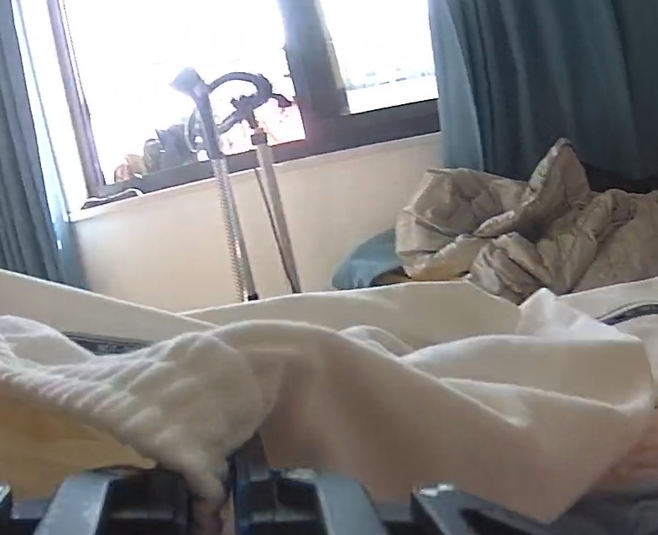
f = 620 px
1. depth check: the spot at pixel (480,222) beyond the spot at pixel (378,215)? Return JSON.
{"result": false}
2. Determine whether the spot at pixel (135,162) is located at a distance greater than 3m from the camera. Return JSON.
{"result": false}
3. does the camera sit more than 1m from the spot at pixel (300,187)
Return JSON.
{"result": true}
